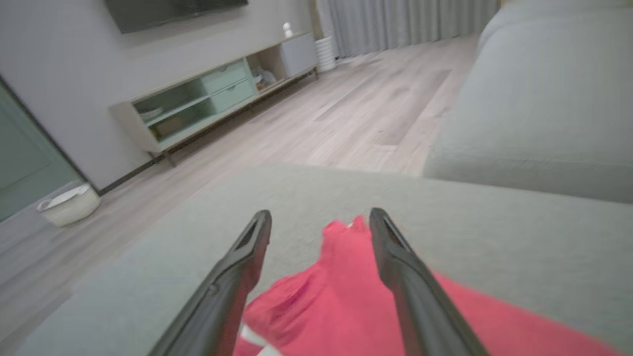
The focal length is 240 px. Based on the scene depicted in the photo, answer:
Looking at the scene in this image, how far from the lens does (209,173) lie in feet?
4.950

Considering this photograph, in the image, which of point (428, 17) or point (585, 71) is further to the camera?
point (428, 17)

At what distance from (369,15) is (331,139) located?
263.1 centimetres

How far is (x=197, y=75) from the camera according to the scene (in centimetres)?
173.1

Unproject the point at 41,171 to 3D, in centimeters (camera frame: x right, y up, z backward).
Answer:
(-180.8, 17.7, -152.1)

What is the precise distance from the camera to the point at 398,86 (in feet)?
5.947

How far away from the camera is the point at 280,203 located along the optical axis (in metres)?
0.344

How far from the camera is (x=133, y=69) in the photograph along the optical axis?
1.720 metres

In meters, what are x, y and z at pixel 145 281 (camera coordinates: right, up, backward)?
(-0.209, -0.101, -0.292)

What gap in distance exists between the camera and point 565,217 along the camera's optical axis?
0.677 ft

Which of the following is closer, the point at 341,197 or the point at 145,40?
the point at 341,197

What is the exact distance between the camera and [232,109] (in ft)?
6.630

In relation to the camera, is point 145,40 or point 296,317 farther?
point 145,40

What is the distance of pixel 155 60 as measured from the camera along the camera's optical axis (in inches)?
71.43

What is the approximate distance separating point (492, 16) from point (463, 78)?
162.4cm

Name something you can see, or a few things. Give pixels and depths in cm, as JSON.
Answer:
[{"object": "garment", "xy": [341, 302], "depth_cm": 15.4}, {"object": "white basket", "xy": [69, 203], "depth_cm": 147.6}]

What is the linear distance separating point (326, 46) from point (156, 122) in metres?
2.077

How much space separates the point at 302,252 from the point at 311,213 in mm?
65
